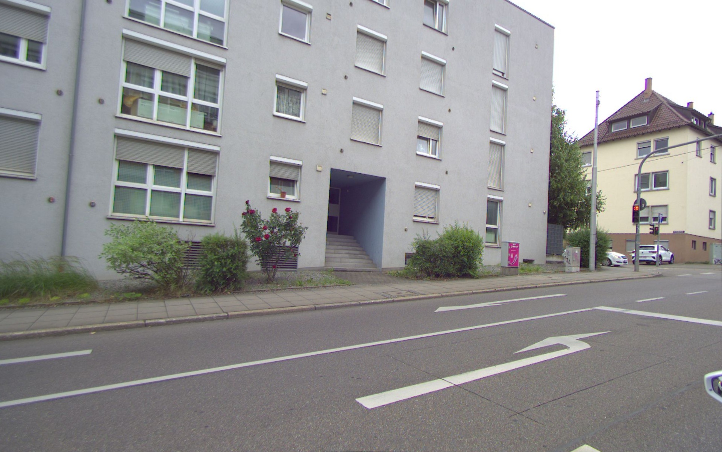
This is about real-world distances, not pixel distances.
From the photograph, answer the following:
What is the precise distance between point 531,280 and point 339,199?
9.45m

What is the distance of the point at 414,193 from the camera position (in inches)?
629

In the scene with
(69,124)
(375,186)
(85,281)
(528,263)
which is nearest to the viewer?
(85,281)

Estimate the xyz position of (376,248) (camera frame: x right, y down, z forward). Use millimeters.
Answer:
(525, 787, 15110)

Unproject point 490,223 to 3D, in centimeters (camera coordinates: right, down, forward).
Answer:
(634, -26, 1851)

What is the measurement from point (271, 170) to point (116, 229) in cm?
487

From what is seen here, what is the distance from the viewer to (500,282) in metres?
11.9

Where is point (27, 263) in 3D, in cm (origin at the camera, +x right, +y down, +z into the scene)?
(-726, 72, 799)

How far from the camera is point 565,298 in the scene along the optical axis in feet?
30.5

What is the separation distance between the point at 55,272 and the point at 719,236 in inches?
1956

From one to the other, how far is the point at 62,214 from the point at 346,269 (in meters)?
8.63

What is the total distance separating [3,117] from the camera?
9.29 meters

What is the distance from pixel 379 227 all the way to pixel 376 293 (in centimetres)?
565

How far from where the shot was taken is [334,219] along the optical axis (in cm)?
1870

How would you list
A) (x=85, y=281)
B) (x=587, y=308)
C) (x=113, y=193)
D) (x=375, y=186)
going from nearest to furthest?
(x=587, y=308)
(x=85, y=281)
(x=113, y=193)
(x=375, y=186)

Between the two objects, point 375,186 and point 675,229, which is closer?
point 375,186

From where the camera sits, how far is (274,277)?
11.0 metres

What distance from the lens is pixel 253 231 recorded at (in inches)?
444

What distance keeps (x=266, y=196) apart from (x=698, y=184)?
3879 cm

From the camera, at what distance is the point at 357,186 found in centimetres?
1689

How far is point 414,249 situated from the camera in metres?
13.5

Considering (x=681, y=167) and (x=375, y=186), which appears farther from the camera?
(x=681, y=167)

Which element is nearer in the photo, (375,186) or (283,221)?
(283,221)
